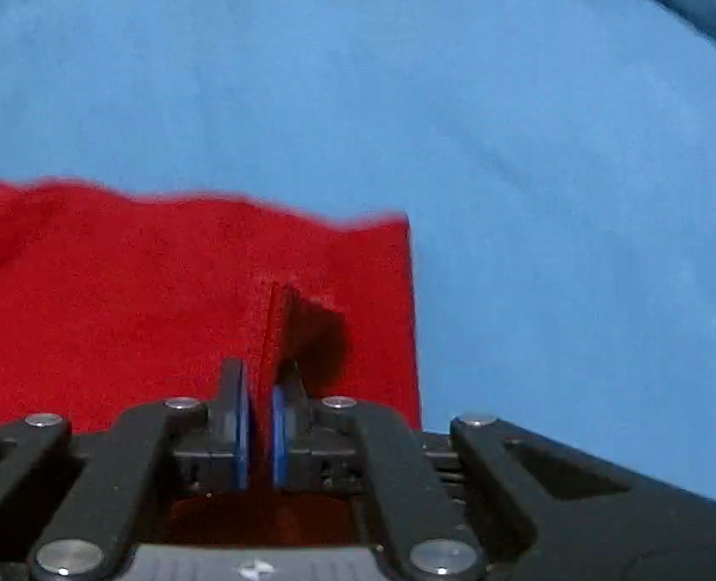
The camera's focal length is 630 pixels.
### the depth at the point at (97,208)? Roughly is fine.
I'd say 20 cm.

### Say the depth of the point at (314,413). Roughly is fine.
It's about 11 cm away.

### How distant is the point at (85,542) from the point at (303,172)? Roughly is fine.
My estimate is 20 cm.

### What's the range from the camera to the point at (230,522)? Roughly is fine.
Estimated at 12 cm.

### Range to the point at (699,179)? Roughly is fine.
Roughly 24 cm from the viewpoint.

### Please compute the straight-line distance between the point at (699,179) and the point at (230,522). Roughly is fine.
roughly 23 cm

### Estimate depth: the point at (85,542). Roughly is fine.
Approximately 6 cm.

